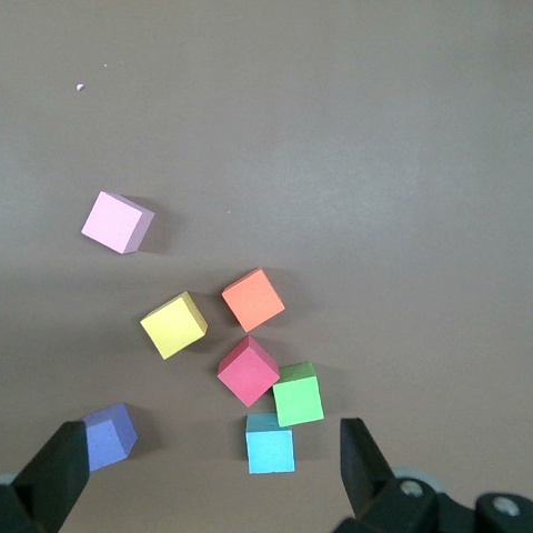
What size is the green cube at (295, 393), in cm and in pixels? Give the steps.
Physical size ≈ 7.4 cm
Opposite edges: (291, 366), (301, 422)
Apparent size = √((301 − 291)² + (422 − 366)²) = 57 px
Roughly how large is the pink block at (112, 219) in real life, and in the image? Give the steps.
Physical size ≈ 7.5 cm
Opposite edges: (91, 209), (143, 236)
Apparent size = √((143 − 91)² + (236 − 209)²) = 59 px
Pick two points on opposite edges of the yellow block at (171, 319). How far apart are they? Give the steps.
Physical size ≈ 5.9 cm
Opposite edges: (163, 305), (187, 344)
Apparent size = √((187 − 163)² + (344 − 305)²) = 46 px
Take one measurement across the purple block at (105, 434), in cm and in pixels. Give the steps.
Physical size ≈ 7.5 cm
Opposite edges: (97, 411), (116, 461)
Apparent size = √((116 − 97)² + (461 − 411)²) = 53 px
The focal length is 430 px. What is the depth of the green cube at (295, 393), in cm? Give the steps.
Depth = focal length × physical size / apparent size = 430 × 7.4 / 57 = 55.8 cm
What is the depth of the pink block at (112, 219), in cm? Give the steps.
Depth = focal length × physical size / apparent size = 430 × 7.5 / 59 = 54.7 cm
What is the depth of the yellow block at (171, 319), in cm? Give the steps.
Depth = focal length × physical size / apparent size = 430 × 5.9 / 46 = 55.2 cm
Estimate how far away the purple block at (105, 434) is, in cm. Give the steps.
Depth = focal length × physical size / apparent size = 430 × 7.5 / 53 = 60.8 cm
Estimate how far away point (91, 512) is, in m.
0.648
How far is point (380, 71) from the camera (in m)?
0.573
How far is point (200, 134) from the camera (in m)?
0.590
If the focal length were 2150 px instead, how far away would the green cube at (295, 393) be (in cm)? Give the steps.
Depth = focal length × physical size / apparent size = 2150 × 7.4 / 57 = 279.1 cm
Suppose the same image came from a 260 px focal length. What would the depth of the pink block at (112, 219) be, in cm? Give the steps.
Depth = focal length × physical size / apparent size = 260 × 7.5 / 59 = 33.1 cm
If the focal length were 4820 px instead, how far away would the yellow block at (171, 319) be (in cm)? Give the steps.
Depth = focal length × physical size / apparent size = 4820 × 5.9 / 46 = 618.2 cm
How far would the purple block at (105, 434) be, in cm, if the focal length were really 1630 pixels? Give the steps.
Depth = focal length × physical size / apparent size = 1630 × 7.5 / 53 = 230.7 cm
